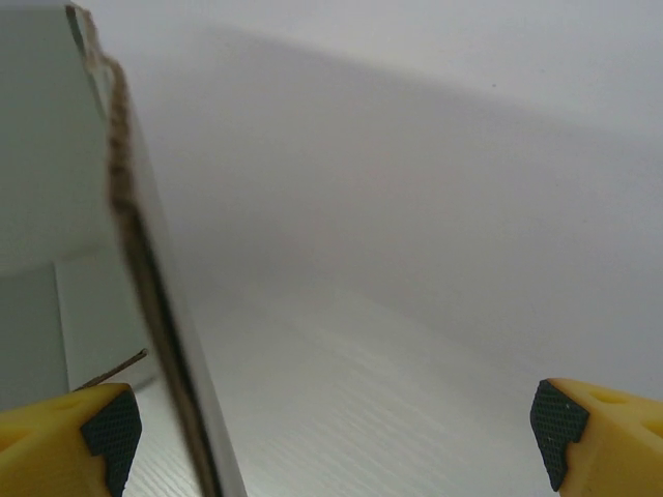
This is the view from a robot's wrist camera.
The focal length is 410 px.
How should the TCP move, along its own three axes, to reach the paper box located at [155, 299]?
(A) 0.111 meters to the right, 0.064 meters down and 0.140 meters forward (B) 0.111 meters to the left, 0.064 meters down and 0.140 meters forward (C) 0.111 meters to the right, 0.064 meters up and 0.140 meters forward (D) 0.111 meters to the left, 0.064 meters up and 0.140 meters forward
B
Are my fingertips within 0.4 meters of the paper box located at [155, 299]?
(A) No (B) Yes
B
